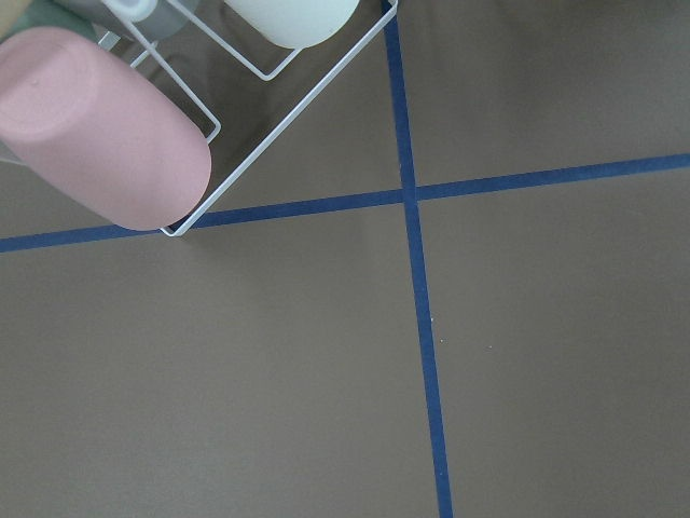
(1) So which is further, the pink cup at (97, 130) or the spot at (224, 177)? Format: JSON
Solution: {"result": "spot at (224, 177)"}
(2) What distance is there between the pink cup at (97, 130) and the spot at (314, 128) (centimeters)? Format: JSON
Solution: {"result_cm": 16.6}
(3) How far is the spot at (197, 463) from me, looking through this camera (centimeters)? Format: JSON
Solution: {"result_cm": 37.4}
(4) From this vantage point, how far off is the spot at (329, 56) (centimeters)? Format: JSON
Solution: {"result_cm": 35.3}
